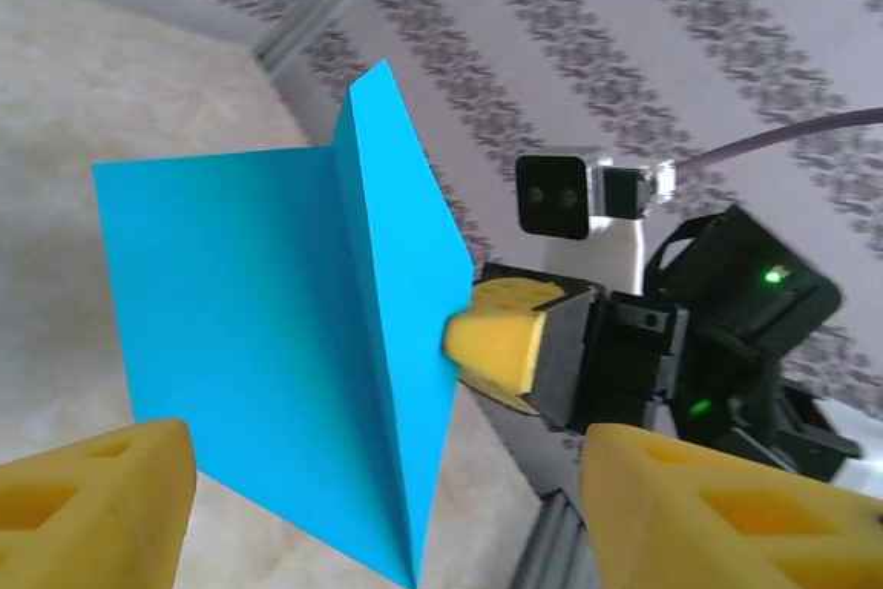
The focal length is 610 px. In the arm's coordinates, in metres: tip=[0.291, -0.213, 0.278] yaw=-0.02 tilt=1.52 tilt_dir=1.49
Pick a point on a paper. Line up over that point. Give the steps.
Paper: at (287, 350)
Where the gripper would land: below the picture
Offset right in the picture ~ 0.029 m
Offset up in the picture ~ 0.108 m
Picture right, in the arm's axes = (cos(yaw), sin(yaw)) = (cos(-0.02), sin(-0.02)) = (1.000, -0.020)
Picture up, in the arm's axes = (-sin(yaw), cos(yaw)) = (0.020, 1.000)
Move = offset right * picture right + offset up * picture up = 0.029 * (1.000, -0.020) + 0.108 * (0.020, 1.000) = (0.031, 0.107) m
Goal = tip + move = (0.291, -0.213) + (0.031, 0.107) = (0.322, -0.106) m
Distance to move = sqrt(0.031**2 + 0.107**2) = 0.111 m
Lined up before moving (within 0.02 m)? 0.111 >= 0.02, so no
